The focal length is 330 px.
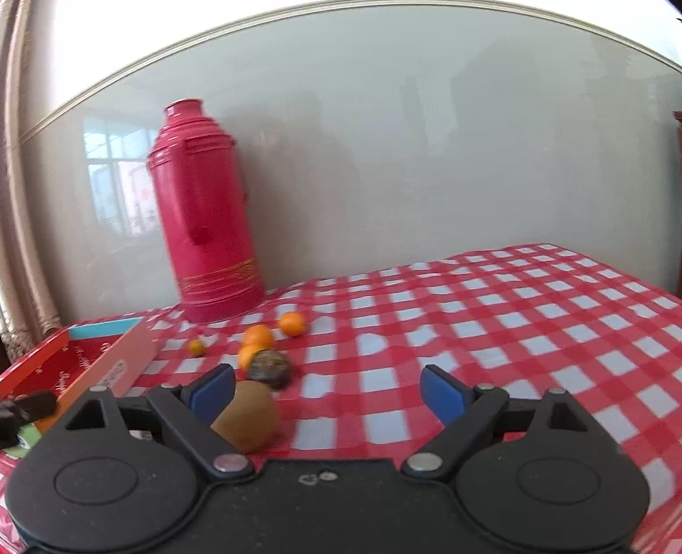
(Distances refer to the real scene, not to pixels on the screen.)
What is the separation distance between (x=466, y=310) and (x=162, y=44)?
0.769 m

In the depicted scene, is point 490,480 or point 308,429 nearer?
point 490,480

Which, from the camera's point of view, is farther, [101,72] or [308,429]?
[101,72]

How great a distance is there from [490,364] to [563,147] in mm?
584

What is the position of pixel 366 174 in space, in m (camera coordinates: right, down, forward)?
(0.047, -0.188, 0.581)

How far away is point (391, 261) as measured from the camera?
622 mm

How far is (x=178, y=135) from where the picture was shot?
16.25 inches

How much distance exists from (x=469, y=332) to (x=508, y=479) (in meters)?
0.304

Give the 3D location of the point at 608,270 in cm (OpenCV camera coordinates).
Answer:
(42.8, -1.6, 39.8)

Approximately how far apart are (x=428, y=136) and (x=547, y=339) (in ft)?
1.417

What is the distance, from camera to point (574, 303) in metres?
0.334

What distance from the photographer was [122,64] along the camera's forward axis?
500 mm

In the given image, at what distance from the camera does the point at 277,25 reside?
498 mm

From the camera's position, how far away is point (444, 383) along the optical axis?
11.2 cm

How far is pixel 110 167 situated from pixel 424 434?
752 mm

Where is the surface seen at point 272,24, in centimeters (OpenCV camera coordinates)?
(-12.9, -50.0, 49.7)

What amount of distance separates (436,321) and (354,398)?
0.153 meters

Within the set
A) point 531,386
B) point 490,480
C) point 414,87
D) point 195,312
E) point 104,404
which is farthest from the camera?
point 414,87

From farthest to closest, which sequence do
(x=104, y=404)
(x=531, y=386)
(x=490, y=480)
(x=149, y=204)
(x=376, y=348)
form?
(x=149, y=204), (x=376, y=348), (x=531, y=386), (x=104, y=404), (x=490, y=480)

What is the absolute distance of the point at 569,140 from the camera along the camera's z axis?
0.551m

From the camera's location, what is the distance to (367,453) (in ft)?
0.655

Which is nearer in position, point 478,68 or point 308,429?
point 308,429

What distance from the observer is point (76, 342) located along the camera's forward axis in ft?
1.250
